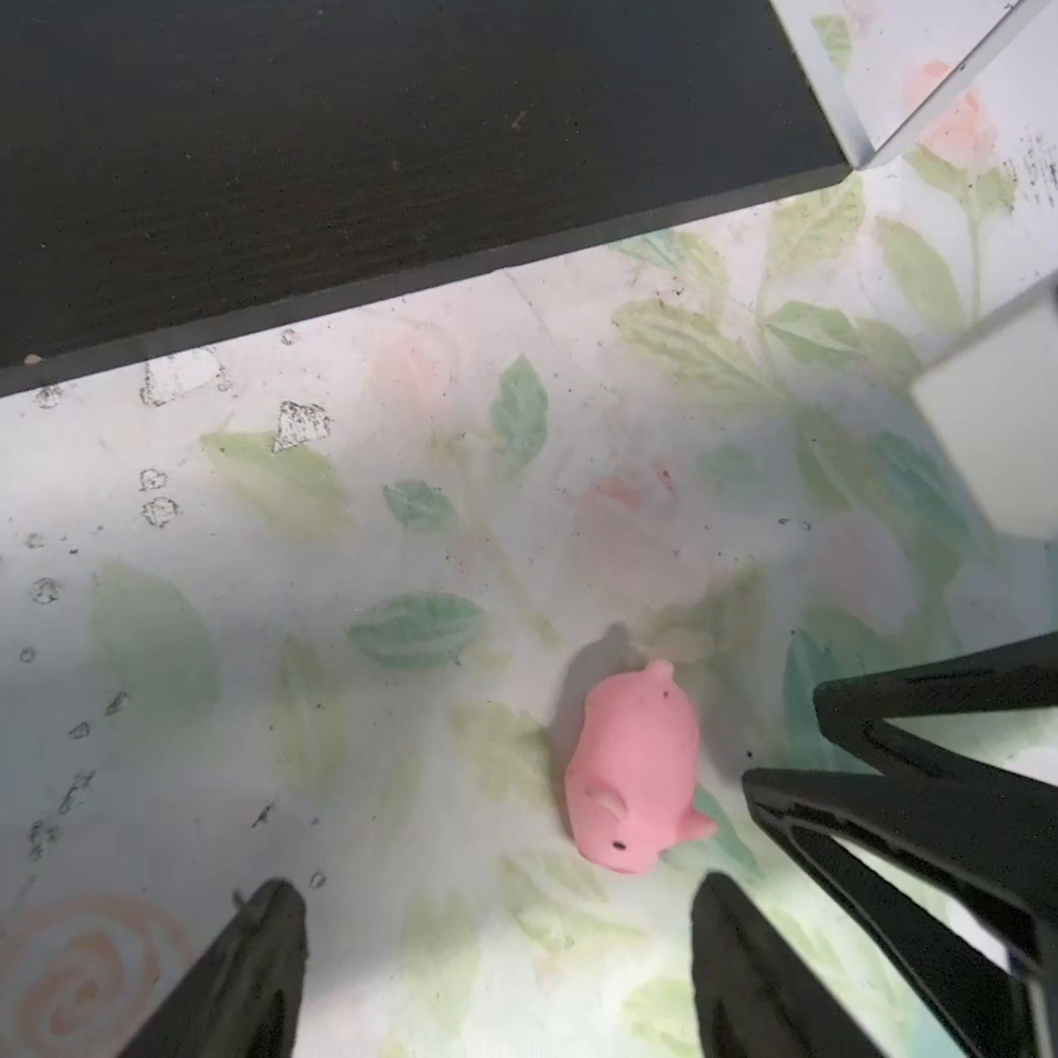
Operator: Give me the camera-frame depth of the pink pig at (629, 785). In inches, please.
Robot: Looks like 6.3 in.
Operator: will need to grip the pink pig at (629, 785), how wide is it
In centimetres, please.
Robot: Best guess: 3.4 cm.
